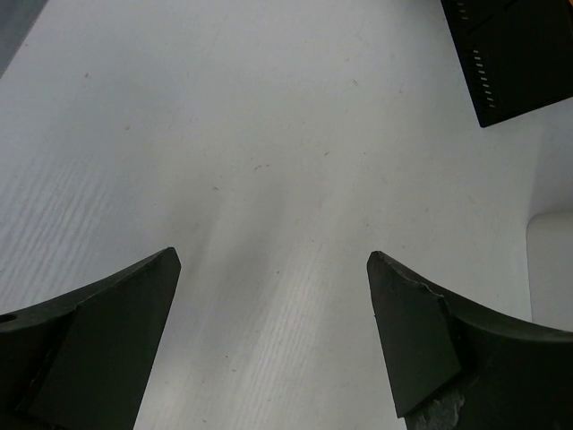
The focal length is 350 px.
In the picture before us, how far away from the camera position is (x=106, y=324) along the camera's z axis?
0.092 metres

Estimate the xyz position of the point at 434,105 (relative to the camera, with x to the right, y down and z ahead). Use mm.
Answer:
(132, -103, 310)

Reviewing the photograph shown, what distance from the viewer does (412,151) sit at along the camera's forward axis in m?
0.298

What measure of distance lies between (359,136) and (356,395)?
199mm

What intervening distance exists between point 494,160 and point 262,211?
23.9 centimetres

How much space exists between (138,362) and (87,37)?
0.661 feet

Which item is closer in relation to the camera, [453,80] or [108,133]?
[108,133]

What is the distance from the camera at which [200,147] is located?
233mm

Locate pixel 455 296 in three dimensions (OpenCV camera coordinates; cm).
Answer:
(4.6, 2.1, 9.6)

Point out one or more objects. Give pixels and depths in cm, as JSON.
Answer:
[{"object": "organizer", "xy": [515, 53], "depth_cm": 27.9}]

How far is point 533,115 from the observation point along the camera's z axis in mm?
358

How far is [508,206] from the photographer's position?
33.6 centimetres

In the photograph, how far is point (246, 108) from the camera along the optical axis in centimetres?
24.7

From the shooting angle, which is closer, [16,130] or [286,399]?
[16,130]

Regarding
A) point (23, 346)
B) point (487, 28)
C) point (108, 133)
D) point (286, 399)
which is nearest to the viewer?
point (23, 346)

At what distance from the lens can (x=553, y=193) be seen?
14.22 inches

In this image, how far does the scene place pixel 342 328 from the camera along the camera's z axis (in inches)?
10.29

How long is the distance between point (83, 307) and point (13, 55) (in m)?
0.194
